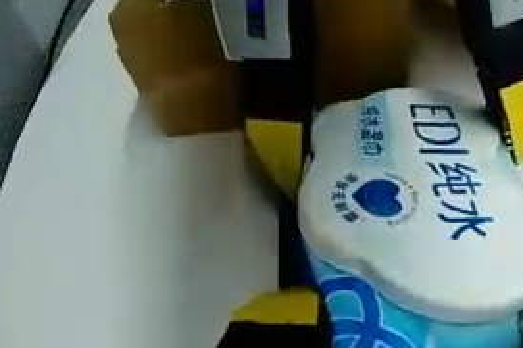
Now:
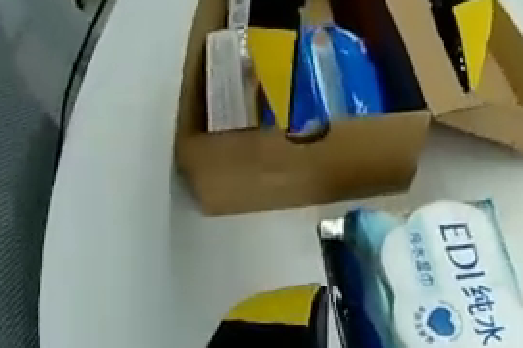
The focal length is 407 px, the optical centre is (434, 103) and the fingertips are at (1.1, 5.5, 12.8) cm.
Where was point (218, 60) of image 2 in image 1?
out of view
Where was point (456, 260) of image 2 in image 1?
[426, 135]
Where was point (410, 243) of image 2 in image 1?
[360, 114]
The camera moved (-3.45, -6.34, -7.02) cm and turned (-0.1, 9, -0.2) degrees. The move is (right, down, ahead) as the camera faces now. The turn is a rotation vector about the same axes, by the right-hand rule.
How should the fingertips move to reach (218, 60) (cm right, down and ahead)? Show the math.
In image 1: out of view, so can't triangulate
Estimated depth ~ 27.1 cm
Right of the camera ~ -16.1 cm
Down from the camera ~ -3.2 cm
Offset = (right, down, depth) - fingertips = (-16.1, -3.2, 27.1) - (1.1, 5.5, 12.8) = (-17.2, -8.7, 14.3) cm
Is that point where the fingertips would close? no
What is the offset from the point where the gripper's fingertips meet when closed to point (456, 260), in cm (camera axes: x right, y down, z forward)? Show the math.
In image 1: (426, 135)
Lens distortion: too large to triangulate
Estimated depth ~ 21.0 cm
Right of the camera ~ 1.2 cm
Down from the camera ~ 8.6 cm
Offset = (right, down, depth) - fingertips = (1.2, 8.6, 21.0) - (1.1, 5.5, 12.8) = (0.1, 3.1, 8.2) cm
Is that point where the fingertips would close? no
